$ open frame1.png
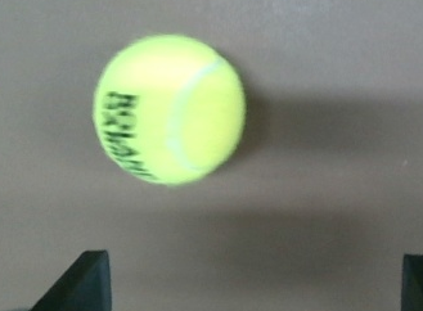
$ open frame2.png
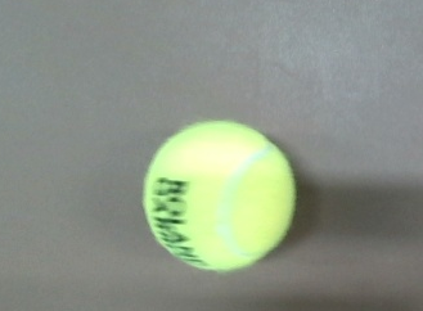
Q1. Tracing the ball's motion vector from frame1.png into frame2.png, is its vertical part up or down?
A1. down

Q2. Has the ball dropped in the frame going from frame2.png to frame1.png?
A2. no

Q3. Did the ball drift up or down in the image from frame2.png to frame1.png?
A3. up

